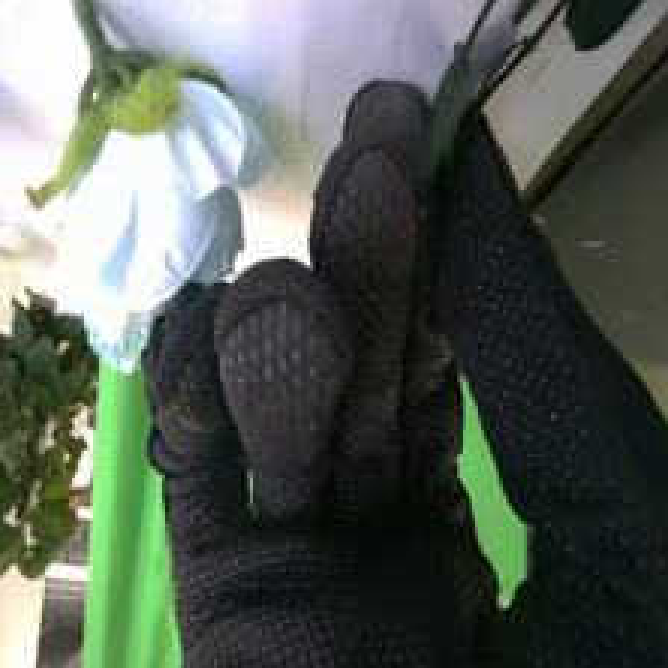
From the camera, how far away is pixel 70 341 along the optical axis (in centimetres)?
226.6

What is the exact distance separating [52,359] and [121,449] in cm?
146.3

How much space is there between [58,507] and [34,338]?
65.5 centimetres

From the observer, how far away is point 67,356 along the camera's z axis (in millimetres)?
2253

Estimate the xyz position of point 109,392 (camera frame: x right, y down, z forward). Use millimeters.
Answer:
(-747, 110, 1132)

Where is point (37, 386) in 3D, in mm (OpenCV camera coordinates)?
(-1884, 188, 2160)

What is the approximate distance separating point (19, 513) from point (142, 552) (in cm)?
171.3

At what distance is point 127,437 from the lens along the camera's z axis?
44.77 inches

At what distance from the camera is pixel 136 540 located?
44.04 inches

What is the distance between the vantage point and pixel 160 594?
3.654ft

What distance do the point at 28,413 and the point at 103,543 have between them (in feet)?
5.349

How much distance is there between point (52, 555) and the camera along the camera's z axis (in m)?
2.227

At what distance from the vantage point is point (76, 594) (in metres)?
3.211

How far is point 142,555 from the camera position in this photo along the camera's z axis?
111.7cm

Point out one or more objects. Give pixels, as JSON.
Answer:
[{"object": "pale blue flower", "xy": [176, 185]}]
